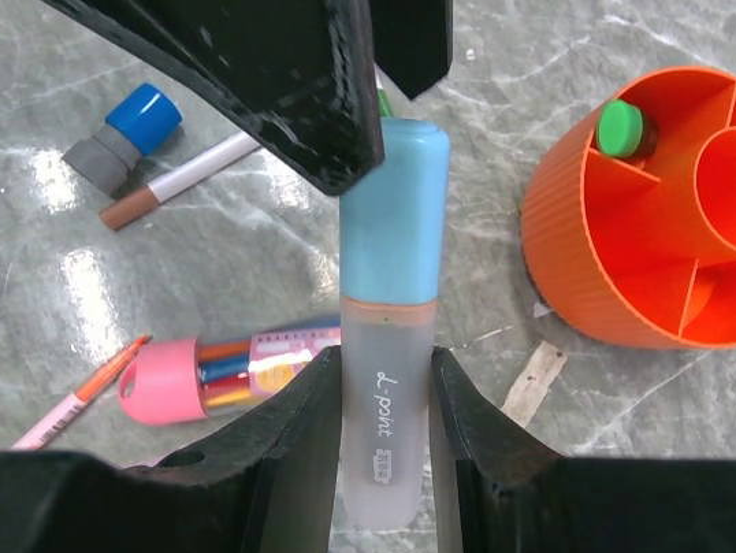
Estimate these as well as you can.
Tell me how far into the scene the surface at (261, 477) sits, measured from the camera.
6.7 centimeters.
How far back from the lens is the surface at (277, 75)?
8.1 centimeters.
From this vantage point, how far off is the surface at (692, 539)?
2.9 centimeters.
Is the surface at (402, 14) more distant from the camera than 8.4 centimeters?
Yes.
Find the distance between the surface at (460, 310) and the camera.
33.6 centimeters.
